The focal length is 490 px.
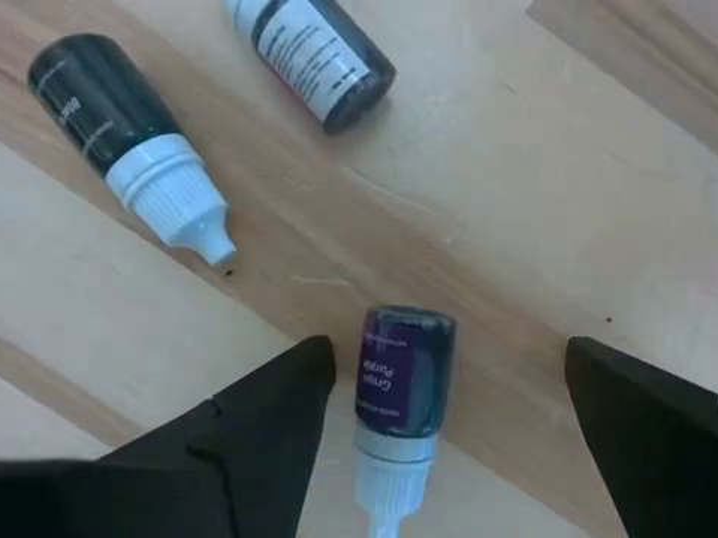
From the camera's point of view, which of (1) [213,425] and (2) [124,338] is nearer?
(1) [213,425]

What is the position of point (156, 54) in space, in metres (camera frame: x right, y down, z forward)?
(-0.043, -0.046, 0.107)

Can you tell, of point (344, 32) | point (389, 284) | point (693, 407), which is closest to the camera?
point (693, 407)

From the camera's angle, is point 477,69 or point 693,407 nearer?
point 693,407

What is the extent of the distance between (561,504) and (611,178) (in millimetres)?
76

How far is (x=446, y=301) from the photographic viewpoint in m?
0.108

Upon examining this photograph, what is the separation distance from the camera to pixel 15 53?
108mm

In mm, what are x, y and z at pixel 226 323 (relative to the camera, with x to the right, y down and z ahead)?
(-29, 12, 110)

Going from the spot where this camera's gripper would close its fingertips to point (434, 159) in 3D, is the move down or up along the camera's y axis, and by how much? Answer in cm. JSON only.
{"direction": "up", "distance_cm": 4.4}

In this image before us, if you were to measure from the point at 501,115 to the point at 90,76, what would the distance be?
0.081m

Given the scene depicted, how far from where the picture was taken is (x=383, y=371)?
90mm

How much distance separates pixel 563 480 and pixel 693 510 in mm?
49

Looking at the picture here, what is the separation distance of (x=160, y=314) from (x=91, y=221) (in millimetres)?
25

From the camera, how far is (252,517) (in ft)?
0.224

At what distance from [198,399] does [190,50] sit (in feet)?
0.249

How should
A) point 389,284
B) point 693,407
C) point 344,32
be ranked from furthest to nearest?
point 389,284 > point 344,32 > point 693,407

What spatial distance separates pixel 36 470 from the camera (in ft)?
0.122

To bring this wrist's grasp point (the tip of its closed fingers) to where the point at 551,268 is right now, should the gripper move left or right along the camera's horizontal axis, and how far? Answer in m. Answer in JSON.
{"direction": "right", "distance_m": 0.023}

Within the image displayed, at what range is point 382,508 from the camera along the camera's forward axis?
0.097 m

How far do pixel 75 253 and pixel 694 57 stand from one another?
144 millimetres

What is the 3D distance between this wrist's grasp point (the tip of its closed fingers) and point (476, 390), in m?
0.011

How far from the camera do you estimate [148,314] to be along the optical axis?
0.110m

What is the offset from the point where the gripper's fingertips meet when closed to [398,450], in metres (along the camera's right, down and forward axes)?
(-0.012, 0.015, -0.015)

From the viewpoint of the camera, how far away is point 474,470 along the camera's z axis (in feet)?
0.360

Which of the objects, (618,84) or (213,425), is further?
(618,84)

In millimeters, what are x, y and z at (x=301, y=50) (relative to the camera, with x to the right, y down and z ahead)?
(-10, -40, 89)

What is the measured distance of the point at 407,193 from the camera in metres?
0.107
